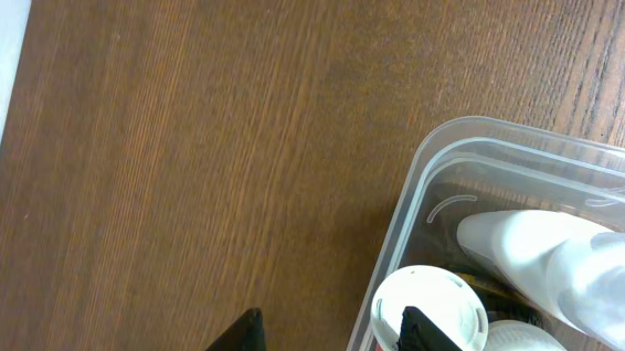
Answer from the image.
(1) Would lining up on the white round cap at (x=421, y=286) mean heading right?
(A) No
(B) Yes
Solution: (B) Yes
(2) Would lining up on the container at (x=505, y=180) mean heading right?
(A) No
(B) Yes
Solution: (B) Yes
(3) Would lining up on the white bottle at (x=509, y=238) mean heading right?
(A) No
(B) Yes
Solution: (B) Yes
